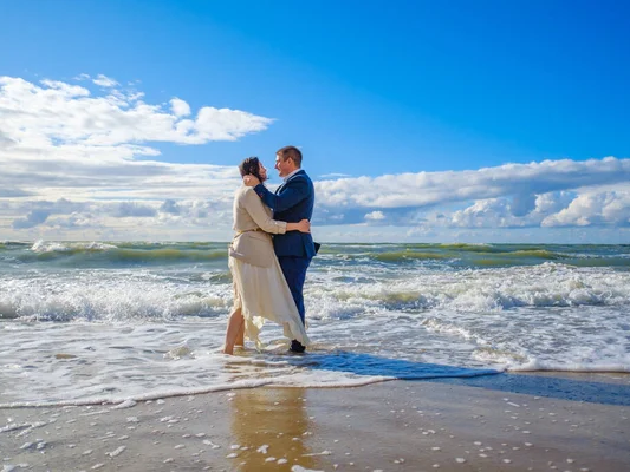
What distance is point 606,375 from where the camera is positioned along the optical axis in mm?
4873

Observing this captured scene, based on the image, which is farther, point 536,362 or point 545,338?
point 545,338

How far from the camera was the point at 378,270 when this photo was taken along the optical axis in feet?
57.0

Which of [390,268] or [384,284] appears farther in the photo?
[390,268]

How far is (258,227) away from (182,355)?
1601 mm

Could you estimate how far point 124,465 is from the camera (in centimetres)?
280

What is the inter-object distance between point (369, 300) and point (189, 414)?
6787 mm

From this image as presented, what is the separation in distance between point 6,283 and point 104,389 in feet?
33.4

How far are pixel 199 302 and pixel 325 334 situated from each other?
10.2 feet

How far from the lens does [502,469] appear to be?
8.83 ft

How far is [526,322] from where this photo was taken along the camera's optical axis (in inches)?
320

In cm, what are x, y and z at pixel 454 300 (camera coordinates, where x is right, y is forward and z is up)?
(265, 1045, -123)

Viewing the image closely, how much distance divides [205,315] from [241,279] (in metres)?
3.93

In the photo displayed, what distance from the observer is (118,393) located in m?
4.23

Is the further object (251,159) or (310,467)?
(251,159)

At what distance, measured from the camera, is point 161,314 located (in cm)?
904

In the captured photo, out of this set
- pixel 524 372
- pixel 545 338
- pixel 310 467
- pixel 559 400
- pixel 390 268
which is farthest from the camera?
pixel 390 268

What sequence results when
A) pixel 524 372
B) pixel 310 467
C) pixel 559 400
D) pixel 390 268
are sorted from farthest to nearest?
1. pixel 390 268
2. pixel 524 372
3. pixel 559 400
4. pixel 310 467

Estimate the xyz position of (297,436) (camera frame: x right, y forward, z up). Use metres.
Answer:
(-0.10, 3.21, -1.16)

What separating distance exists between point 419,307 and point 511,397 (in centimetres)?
595

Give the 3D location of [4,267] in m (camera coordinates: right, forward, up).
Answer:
(-9.79, 17.61, -0.99)

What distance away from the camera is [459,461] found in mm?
2790

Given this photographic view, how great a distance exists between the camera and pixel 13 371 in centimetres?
505
